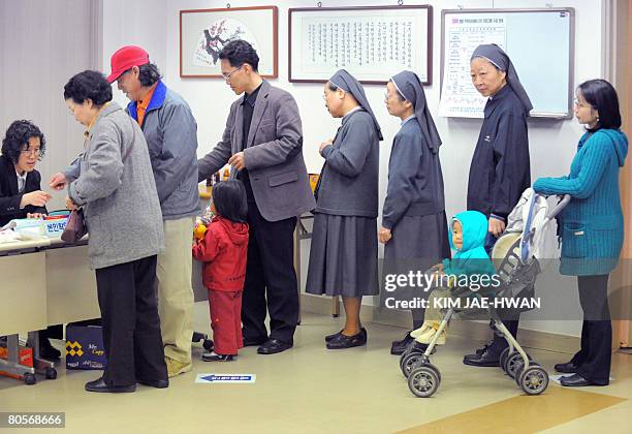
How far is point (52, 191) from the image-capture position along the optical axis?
23.5 feet

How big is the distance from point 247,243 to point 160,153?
767 millimetres

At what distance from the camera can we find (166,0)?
774 centimetres

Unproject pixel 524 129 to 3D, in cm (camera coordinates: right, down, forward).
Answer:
(107, -45, 545)

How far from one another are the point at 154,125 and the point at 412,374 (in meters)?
1.72

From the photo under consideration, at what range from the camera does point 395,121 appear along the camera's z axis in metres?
6.57

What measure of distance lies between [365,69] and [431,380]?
2415mm

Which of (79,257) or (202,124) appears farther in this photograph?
(202,124)

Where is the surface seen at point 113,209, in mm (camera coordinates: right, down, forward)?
(-916, -35, 4797)

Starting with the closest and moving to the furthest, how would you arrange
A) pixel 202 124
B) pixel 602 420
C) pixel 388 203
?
pixel 602 420, pixel 388 203, pixel 202 124

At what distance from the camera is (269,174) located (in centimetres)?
576

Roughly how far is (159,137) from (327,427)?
1.66 metres

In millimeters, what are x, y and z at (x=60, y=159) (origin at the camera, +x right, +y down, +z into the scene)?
(-1728, -387, 7180)

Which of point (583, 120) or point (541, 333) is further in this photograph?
point (541, 333)

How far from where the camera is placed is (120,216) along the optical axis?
480cm

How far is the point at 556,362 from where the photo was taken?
570 centimetres

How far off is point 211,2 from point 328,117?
4.38 feet

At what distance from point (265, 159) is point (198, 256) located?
634mm

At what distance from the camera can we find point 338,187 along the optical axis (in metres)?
5.88

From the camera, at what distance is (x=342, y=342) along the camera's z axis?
5.99 m

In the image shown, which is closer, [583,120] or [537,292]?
[583,120]

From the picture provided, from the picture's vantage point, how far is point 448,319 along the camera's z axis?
16.5 feet

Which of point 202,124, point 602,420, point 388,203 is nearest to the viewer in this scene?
point 602,420
